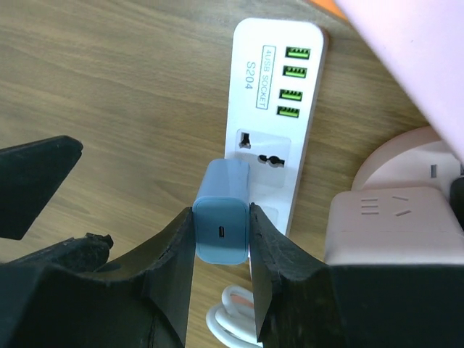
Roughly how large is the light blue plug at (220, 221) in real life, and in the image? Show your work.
Real size ≈ 5.9 cm
Opposite edges: (220, 263), (221, 159)
Size in pixels = √((221 - 220)² + (263 - 159)²) = 104 px
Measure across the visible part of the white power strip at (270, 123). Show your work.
Real size ≈ 4.9 cm
Opposite edges: (227, 116), (308, 130)
Size in pixels = √((308 - 227)² + (130 - 116)²) = 82 px
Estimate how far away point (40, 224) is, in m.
0.35
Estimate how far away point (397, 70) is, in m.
0.10
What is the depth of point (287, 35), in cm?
14.9
